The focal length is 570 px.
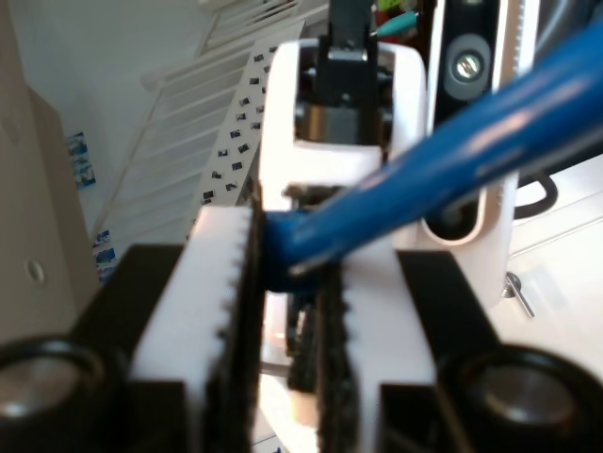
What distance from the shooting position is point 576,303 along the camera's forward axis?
1.45 meters

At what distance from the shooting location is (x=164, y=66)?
349.1 centimetres

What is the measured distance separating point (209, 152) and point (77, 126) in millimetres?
787

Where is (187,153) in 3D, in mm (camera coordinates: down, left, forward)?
(-451, 771, 3652)

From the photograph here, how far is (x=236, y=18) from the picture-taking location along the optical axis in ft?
11.63

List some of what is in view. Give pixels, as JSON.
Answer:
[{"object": "blue cable", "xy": [452, 151]}]

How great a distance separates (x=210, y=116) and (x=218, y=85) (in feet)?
0.66

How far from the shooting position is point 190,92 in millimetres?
3560

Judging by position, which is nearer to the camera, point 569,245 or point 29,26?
point 569,245

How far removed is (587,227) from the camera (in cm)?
150.1

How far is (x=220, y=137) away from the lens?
365.0 cm

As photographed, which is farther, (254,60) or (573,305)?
(254,60)

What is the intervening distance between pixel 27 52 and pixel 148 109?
72.0cm

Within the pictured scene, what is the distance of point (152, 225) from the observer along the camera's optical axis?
3.62 meters

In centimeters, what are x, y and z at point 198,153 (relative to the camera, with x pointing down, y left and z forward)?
(-45.2, 70.1, 365.9)

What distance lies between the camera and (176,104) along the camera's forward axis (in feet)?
11.69

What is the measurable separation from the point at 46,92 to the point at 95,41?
40.9cm
